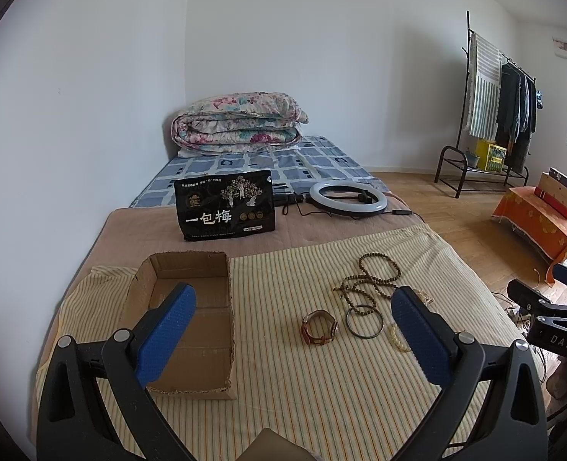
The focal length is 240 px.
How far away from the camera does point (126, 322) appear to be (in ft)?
0.936

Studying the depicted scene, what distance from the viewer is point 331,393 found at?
26.5cm

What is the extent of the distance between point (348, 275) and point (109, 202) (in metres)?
0.734

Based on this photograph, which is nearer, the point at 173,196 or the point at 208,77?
the point at 173,196

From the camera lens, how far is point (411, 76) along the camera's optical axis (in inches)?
57.74

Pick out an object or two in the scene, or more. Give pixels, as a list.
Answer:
- box (193, 325)

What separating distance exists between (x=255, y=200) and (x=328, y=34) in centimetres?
157.6

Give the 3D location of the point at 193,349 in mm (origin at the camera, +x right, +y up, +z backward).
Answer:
(-139, -184, -313)

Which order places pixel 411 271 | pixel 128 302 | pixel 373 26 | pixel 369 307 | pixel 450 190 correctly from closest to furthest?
pixel 128 302
pixel 369 307
pixel 411 271
pixel 373 26
pixel 450 190

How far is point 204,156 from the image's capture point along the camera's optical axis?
1185 millimetres

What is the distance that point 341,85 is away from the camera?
1.506 m

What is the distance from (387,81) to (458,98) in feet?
2.929

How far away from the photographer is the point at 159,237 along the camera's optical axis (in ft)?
1.835

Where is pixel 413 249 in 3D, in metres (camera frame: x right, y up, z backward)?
(0.322, -0.049, -0.525)

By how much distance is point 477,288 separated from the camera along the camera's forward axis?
400 millimetres

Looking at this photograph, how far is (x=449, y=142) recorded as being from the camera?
6.035ft

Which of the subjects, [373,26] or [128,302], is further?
[373,26]

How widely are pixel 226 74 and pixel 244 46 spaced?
244 mm
